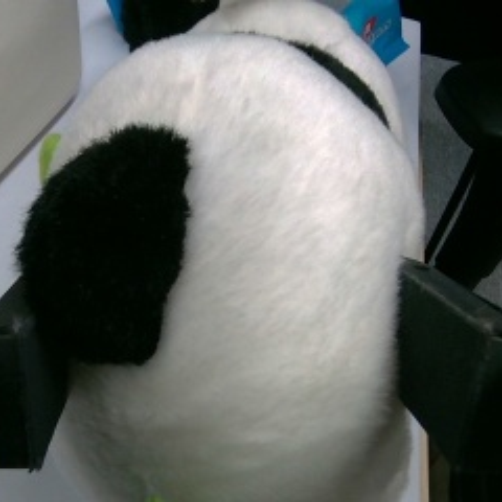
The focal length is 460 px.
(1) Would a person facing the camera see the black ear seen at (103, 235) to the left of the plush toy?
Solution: no
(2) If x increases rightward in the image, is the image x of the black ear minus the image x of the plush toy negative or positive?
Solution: negative
